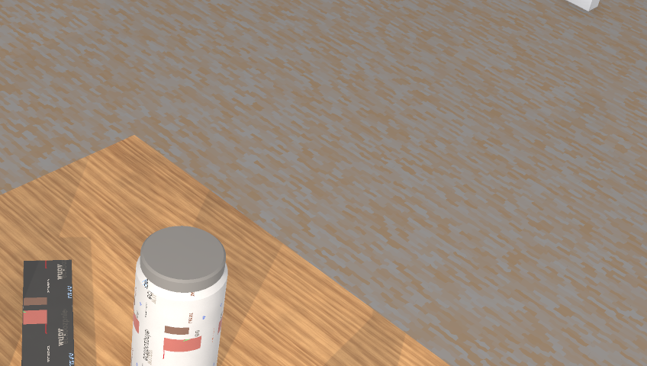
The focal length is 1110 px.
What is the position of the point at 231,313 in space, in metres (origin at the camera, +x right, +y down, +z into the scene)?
(-0.092, 0.131, 1.112)

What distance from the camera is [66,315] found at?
1030mm

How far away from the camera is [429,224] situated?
8.619 ft

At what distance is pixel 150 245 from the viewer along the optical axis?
0.955 meters

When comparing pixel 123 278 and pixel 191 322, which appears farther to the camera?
pixel 123 278

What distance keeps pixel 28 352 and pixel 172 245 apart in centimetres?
16.6

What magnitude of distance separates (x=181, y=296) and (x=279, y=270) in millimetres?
247

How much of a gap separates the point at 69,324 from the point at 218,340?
14.0 centimetres

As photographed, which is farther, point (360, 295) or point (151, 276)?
point (360, 295)

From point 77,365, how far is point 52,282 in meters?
0.086

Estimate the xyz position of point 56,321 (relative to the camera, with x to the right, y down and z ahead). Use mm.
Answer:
(-245, 127, 1022)

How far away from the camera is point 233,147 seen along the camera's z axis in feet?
9.042

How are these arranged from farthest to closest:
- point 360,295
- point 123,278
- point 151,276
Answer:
point 360,295, point 123,278, point 151,276

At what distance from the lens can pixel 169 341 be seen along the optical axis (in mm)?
966

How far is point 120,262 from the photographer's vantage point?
1.147 m

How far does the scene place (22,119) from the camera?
2.723 meters

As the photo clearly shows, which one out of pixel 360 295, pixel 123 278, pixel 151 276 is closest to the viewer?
pixel 151 276

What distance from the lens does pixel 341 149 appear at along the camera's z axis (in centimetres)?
281.3

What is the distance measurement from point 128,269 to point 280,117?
1.770m

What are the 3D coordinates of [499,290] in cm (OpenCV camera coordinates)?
(39.2, 24.0, 247.7)

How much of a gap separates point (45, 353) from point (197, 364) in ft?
0.446

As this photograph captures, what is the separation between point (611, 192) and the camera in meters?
2.835

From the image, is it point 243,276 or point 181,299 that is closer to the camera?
point 181,299
